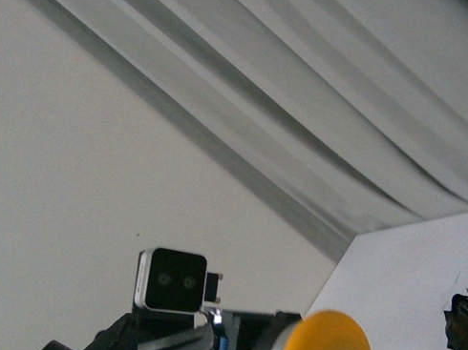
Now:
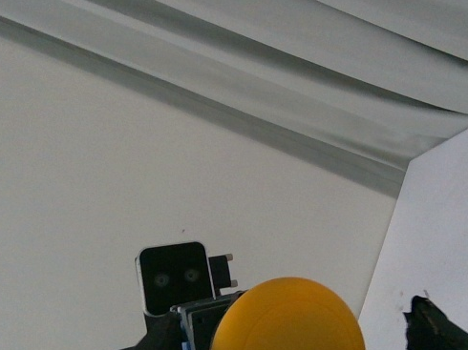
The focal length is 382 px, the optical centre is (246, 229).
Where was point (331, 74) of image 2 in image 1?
[318, 143]
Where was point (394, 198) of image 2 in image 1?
[335, 263]
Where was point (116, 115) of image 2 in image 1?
[109, 108]
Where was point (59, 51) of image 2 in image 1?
[74, 31]
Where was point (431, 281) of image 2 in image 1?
hidden
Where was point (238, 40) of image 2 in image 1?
[250, 87]
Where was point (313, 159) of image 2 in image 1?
[276, 208]
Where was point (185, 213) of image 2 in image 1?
[146, 219]
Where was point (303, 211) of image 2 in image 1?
[254, 251]
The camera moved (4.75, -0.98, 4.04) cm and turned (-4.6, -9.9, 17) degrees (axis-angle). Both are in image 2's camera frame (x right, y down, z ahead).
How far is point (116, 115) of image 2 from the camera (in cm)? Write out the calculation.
In image 1: (109, 108)
Lens distortion: small
Without the rotation = (109, 108) rotated by (4.6, 9.9, -17) degrees = (144, 116)
Shift in x = 144 - 116 = 28 px
Pixels from centre = 144 - 246 = -102 px
Depth = (focal length * move right - pixels from centre * move ahead) / shift = (382 * 4.75 - (-102) * 4.04) / 28 = (1814.5 - (-412.08)) / 28 = 2226.58 / 28 = 79.5 cm
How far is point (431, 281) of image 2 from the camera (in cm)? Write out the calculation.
In image 1: hidden, so can't triangulate
Estimated depth ~ 60.8 cm
